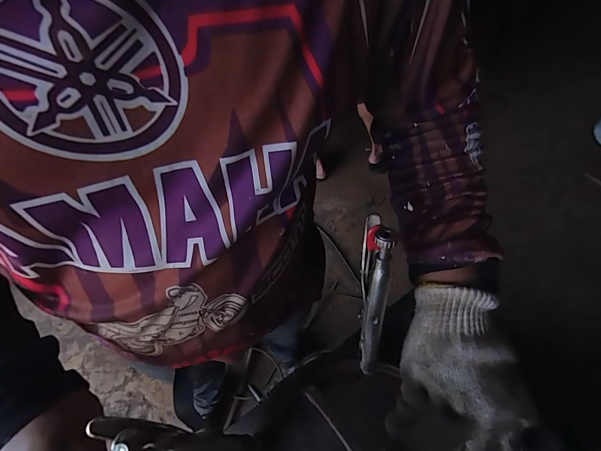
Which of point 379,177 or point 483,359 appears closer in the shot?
point 483,359

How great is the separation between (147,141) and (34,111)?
50mm

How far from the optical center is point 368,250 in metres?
0.261

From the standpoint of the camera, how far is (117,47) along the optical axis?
148mm

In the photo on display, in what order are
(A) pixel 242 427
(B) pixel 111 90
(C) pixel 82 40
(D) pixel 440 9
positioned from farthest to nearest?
(A) pixel 242 427, (D) pixel 440 9, (B) pixel 111 90, (C) pixel 82 40

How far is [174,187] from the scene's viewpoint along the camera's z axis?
0.690 feet

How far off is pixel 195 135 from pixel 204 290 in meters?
0.121

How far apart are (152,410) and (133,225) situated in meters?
0.502

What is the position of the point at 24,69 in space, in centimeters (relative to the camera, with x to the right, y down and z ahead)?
(-12.0, -6.8, 13.9)

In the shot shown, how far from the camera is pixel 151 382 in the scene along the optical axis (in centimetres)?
59.2

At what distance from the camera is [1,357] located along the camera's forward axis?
25.6 centimetres

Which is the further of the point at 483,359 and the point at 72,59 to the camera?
the point at 483,359

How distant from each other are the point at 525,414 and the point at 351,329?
0.956m

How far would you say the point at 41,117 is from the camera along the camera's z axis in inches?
6.01

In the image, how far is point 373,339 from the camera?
0.909 ft

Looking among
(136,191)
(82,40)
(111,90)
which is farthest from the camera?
(136,191)

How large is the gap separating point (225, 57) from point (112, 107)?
0.063m

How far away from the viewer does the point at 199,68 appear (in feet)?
0.544

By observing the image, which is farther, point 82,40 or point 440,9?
point 440,9

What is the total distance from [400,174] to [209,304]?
222mm

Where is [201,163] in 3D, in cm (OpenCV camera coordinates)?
(-6.3, -3.9, 20.3)

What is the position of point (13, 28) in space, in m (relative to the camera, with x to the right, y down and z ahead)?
(-0.116, -0.080, 0.130)

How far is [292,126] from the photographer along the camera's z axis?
0.669 feet
